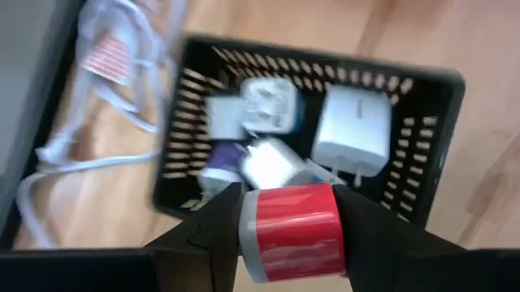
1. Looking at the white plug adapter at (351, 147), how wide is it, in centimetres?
4.4 cm
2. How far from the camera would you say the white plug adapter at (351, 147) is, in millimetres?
160 mm
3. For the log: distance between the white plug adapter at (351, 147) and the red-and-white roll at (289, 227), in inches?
3.7 in
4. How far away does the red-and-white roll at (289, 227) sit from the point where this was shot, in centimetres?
8.1 cm
